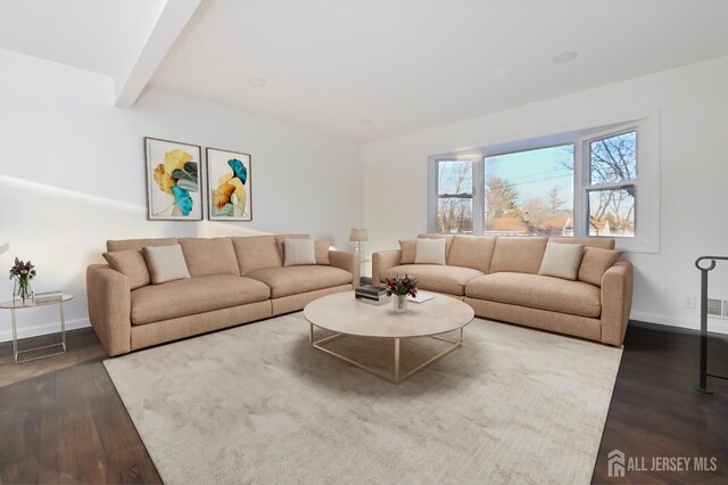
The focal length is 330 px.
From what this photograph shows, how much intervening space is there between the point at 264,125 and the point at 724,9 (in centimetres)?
447

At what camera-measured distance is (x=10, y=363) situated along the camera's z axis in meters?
2.38

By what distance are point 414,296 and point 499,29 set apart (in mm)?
2111

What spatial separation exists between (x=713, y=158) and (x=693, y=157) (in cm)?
14

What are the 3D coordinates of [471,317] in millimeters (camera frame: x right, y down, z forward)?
(781, 541, 2385)

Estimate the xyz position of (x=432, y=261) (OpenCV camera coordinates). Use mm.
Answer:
(914, 249, 4359)

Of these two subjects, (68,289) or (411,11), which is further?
(68,289)

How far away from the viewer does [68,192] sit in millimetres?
3092

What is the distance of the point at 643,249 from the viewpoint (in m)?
3.35

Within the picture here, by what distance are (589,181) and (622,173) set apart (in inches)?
13.4

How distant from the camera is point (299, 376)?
7.05 feet

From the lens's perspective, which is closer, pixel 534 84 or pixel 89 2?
pixel 89 2

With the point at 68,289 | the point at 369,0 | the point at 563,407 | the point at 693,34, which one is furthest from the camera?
the point at 68,289

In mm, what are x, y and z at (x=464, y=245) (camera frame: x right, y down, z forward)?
(1336, 38, 4355)

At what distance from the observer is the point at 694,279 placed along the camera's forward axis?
3.10 metres

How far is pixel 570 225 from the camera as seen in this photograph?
4.05 m

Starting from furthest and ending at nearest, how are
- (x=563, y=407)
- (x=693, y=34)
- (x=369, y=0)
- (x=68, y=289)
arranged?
1. (x=68, y=289)
2. (x=693, y=34)
3. (x=369, y=0)
4. (x=563, y=407)

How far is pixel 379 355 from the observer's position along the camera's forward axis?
2.46m

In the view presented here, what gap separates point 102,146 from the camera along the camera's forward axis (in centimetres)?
326

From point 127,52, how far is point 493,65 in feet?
10.4

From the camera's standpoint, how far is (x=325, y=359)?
2.41m

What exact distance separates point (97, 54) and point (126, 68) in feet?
1.10

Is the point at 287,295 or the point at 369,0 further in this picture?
the point at 287,295
